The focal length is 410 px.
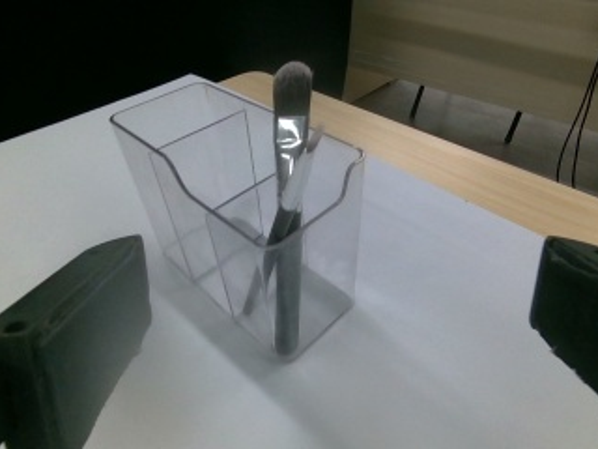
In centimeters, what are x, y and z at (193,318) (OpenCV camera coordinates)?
(-6.1, 5.5, 23.5)

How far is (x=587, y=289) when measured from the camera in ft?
0.240

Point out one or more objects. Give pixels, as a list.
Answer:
- holder [187, 176]

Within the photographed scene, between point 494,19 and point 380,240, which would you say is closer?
point 380,240

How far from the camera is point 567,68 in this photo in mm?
1127

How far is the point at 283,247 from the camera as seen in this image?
157mm

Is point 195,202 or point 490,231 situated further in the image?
point 490,231

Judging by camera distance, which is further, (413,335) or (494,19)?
(494,19)

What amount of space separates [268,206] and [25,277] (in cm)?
18.3

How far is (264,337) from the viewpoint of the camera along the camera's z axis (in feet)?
0.683

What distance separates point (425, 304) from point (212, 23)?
0.904 m

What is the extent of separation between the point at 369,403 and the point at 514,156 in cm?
158.9

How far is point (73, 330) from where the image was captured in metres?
0.063

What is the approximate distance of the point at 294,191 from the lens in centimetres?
13.4

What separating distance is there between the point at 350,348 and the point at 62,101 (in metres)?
0.778

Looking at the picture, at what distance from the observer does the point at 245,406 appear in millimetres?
194

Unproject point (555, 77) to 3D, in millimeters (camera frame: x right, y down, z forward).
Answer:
(743, -424, 1158)

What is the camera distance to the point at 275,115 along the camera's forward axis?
19.2 centimetres
